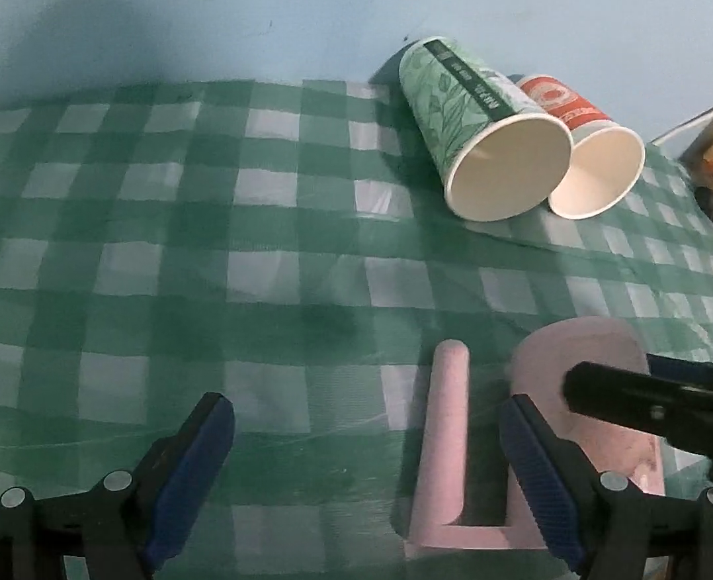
Prompt: Which is the far one, the surface at (243, 140) or the surface at (466, 413)? Tell me briefly.
Response: It would be the surface at (243, 140).

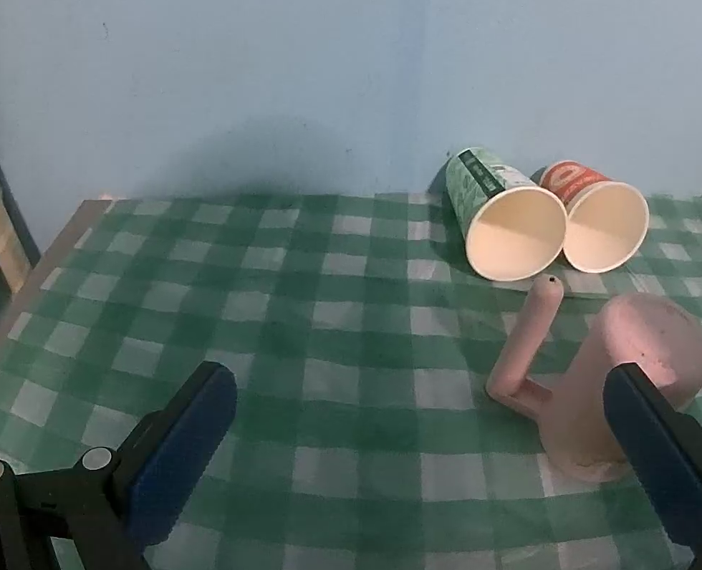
Prompt: Which is the far one, the surface at (402, 490) or the surface at (99, 68)? Tell me briefly.
Response: It would be the surface at (99, 68).

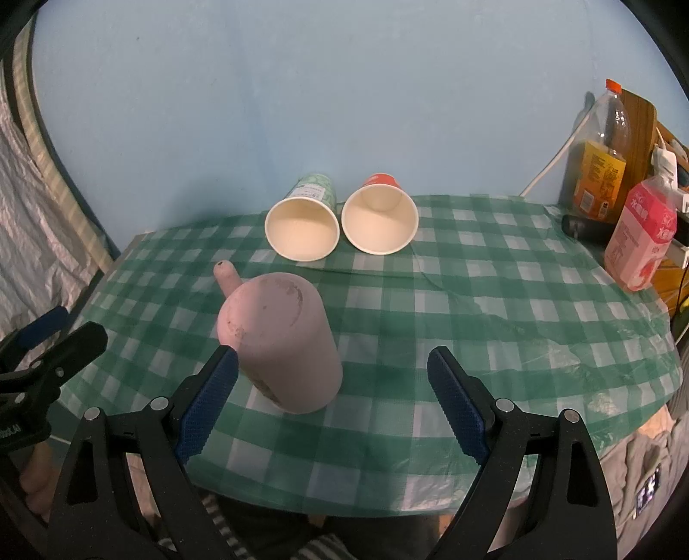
Prompt: Which is the far one, the surface at (178, 371) or the surface at (287, 79)? Tell me briefly.
Response: It would be the surface at (287, 79).

